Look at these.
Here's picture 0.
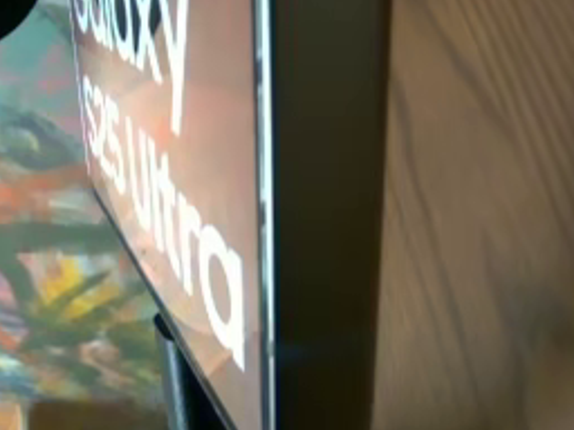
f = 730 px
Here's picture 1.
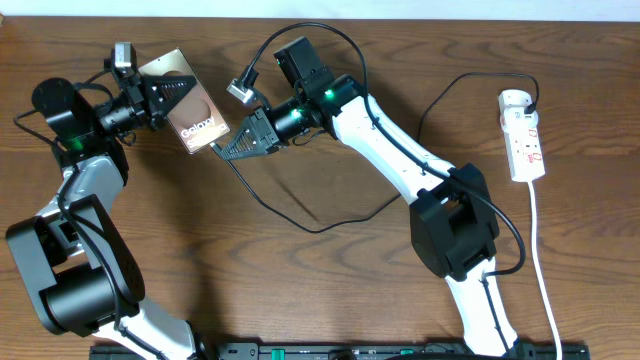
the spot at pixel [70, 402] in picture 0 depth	1.57 m.
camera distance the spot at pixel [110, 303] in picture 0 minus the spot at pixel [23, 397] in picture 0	-0.24 m.
